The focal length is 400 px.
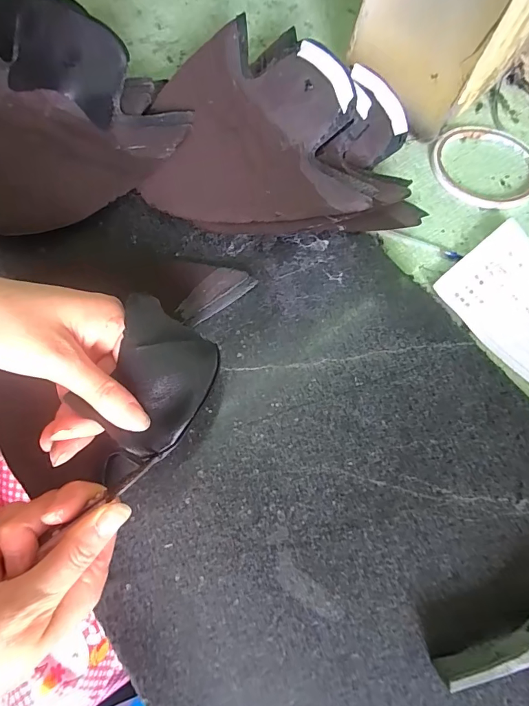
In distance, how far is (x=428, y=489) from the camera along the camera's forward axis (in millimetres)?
260

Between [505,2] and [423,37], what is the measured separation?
0.067m

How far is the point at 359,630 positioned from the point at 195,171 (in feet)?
1.066

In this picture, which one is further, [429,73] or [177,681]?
[429,73]

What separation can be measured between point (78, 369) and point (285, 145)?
0.234 m

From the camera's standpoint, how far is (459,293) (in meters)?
0.321

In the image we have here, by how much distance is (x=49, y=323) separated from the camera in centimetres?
20.0

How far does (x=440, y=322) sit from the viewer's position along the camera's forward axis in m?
0.291

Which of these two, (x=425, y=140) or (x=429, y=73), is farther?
(x=425, y=140)

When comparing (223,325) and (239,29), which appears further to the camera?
(239,29)

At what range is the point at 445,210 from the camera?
1.145 feet

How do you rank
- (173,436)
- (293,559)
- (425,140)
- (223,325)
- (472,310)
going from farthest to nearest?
(425,140) → (472,310) → (223,325) → (293,559) → (173,436)

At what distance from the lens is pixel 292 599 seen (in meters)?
0.239

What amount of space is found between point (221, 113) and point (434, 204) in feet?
0.638

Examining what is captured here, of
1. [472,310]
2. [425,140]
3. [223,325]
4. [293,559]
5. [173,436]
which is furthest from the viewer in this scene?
[425,140]

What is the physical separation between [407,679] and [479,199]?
1.155 ft

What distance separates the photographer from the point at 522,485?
0.863 ft

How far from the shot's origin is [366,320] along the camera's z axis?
0.289m

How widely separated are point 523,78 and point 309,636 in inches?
19.59

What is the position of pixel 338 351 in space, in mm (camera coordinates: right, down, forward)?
(51, -1, 282)

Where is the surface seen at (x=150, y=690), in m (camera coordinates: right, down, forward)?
(-0.064, 0.186, 0.222)

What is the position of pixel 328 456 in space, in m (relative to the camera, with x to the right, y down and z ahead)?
(0.040, 0.067, 0.262)

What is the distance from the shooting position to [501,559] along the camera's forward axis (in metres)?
0.252
